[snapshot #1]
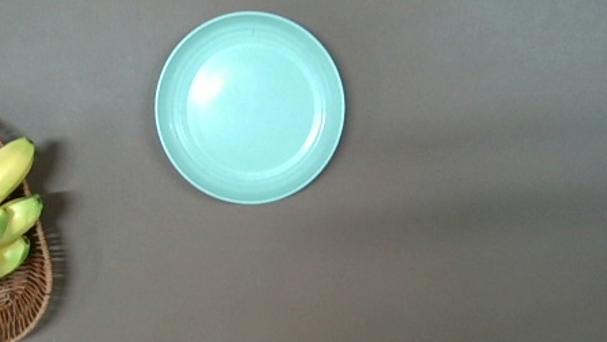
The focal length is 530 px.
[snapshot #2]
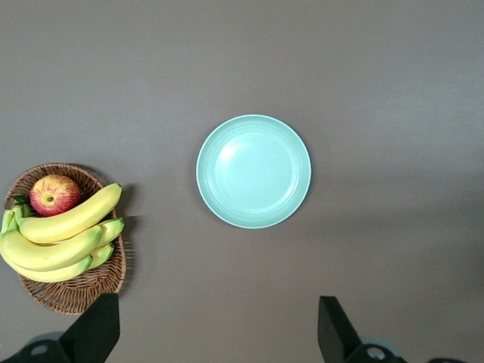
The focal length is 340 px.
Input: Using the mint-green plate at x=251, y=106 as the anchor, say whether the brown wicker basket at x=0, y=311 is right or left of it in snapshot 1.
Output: left
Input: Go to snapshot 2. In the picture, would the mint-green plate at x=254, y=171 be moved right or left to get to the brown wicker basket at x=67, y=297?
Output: left
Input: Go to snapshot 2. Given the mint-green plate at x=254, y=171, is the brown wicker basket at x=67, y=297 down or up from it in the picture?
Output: down
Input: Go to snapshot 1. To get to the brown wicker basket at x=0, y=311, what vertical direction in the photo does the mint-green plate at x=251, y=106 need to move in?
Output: down
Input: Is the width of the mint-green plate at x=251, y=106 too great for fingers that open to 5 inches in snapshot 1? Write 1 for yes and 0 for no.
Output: 1
